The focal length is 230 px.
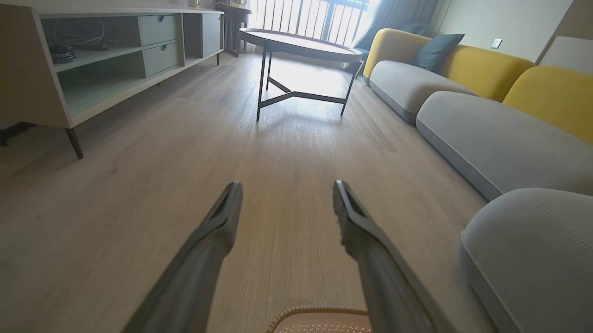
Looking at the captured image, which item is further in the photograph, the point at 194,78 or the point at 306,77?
the point at 306,77

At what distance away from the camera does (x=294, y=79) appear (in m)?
2.381

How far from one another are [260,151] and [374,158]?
0.616 metres

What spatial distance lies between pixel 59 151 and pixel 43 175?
157mm

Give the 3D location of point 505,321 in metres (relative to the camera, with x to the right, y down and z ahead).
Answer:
(0.497, 0.382, 0.497)

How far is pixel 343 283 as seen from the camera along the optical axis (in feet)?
2.024

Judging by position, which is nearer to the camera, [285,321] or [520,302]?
[285,321]

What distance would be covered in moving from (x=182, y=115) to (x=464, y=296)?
1490 mm

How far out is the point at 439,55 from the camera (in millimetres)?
2146

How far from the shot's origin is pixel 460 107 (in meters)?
1.266

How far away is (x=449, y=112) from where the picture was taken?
4.378 feet

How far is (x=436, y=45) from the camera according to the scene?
2229 mm

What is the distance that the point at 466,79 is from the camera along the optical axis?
1867mm

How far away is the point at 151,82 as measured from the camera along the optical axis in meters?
1.215

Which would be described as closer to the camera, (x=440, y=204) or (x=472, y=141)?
(x=440, y=204)

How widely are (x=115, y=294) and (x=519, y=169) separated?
4.651 ft

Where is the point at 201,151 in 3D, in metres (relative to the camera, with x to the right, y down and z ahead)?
(-0.429, -0.036, 1.042)
